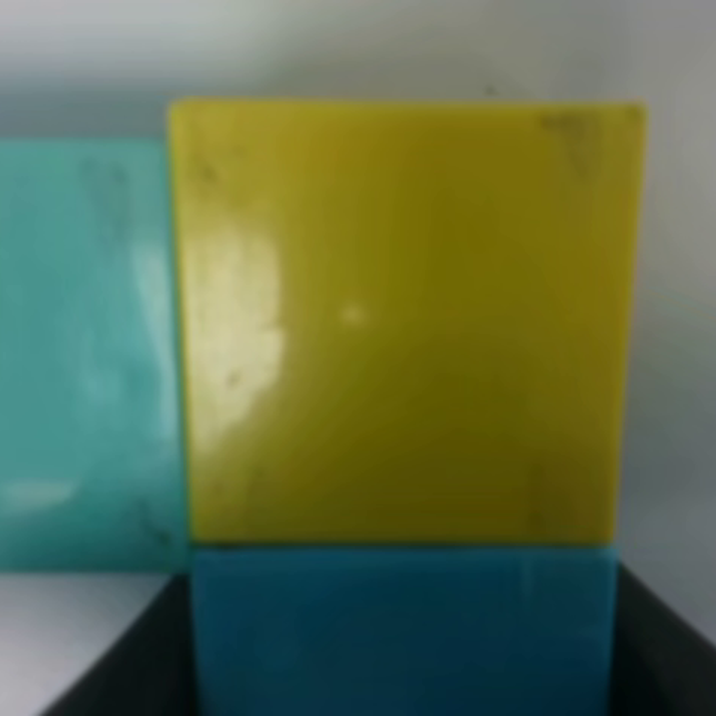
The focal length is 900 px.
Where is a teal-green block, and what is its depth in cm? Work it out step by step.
Location: (24, 351)
Opposite edges: (29, 140), (29, 570)
Size in pixels = 570 - 140 = 430 px
Actual size: about 4.1 cm
Distance = focal length * actual size / size in pixels = 900 * 4.1 / 430 = 8.6 cm
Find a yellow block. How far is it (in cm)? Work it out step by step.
Location: (403, 319)
Opposite edges: (183, 321), (627, 326)
Size in pixels = sqrt((627 - 183)^2 + (326 - 321)^2) = 444 px
Actual size: about 3.9 cm
Distance = focal length * actual size / size in pixels = 900 * 3.9 / 444 = 7.9 cm
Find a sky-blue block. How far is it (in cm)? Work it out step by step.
Location: (403, 628)
Opposite edges: (194, 630), (612, 630)
Size in pixels = 612 - 194 = 418 px
Actual size: about 4.0 cm
Distance = focal length * actual size / size in pixels = 900 * 4.0 / 418 = 8.6 cm
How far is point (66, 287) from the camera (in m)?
0.082
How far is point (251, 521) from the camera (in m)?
0.083
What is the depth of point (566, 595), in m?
0.085
